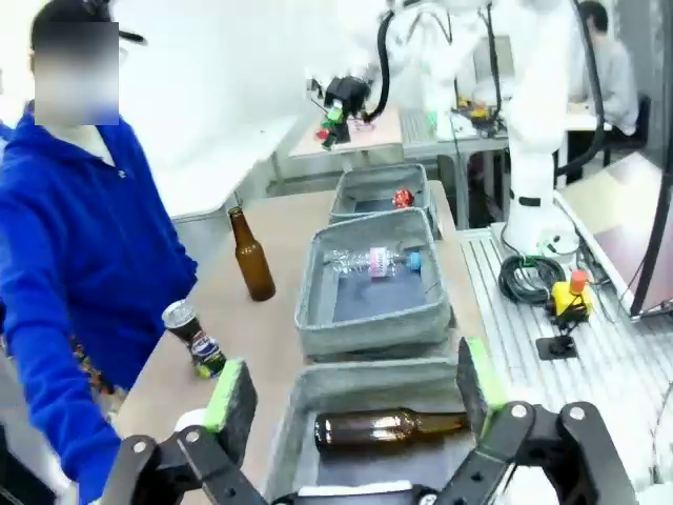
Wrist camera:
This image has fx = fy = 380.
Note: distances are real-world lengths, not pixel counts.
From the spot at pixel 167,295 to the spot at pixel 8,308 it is 47.3 cm.
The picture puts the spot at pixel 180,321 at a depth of 52.1 cm.
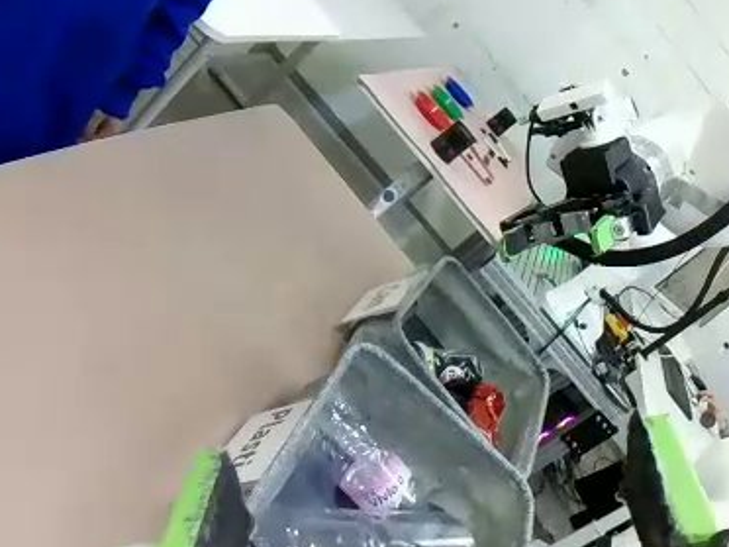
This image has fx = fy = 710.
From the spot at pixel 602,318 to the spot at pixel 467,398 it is 129.9 cm.
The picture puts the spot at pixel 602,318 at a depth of 202.1 cm.
